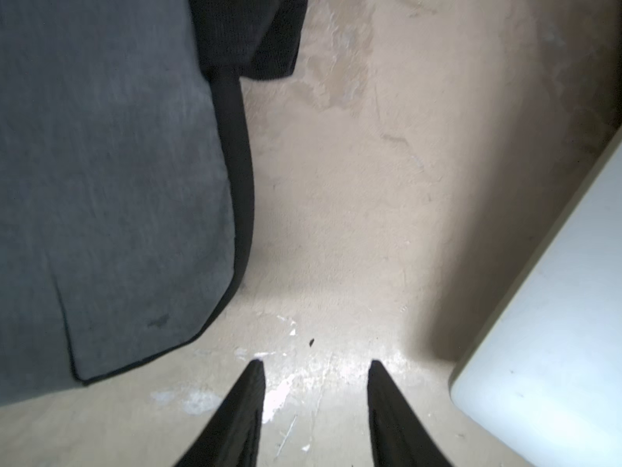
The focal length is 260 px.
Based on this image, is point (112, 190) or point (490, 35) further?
point (490, 35)

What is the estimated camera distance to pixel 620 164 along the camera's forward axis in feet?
0.365

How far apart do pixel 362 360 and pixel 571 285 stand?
108 millimetres

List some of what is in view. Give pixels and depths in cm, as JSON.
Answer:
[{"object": "black strap", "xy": [235, 162], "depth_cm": 12.7}]

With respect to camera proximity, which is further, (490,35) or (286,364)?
(490,35)

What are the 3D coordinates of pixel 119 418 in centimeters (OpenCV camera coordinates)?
(-9.5, 8.7, 13.6)

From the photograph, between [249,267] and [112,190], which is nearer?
[112,190]

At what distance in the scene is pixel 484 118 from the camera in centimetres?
16.5

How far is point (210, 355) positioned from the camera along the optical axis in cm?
13.9

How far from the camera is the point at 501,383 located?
12.9cm

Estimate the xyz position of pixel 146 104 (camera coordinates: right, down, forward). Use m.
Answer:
(-0.067, -0.050, 0.109)

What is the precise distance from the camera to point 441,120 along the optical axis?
0.522 ft

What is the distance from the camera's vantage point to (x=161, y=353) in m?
0.132

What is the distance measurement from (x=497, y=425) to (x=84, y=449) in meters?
0.207

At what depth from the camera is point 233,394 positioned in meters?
0.080

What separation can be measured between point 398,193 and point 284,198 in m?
0.067

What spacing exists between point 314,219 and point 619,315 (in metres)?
0.146

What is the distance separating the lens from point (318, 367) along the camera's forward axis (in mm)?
147
